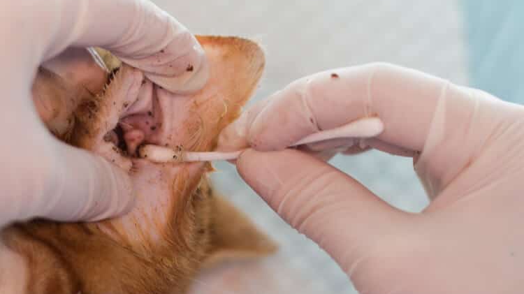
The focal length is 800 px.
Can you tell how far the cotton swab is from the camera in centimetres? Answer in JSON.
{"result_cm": 23.2}
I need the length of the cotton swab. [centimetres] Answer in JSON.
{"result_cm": 7.3}
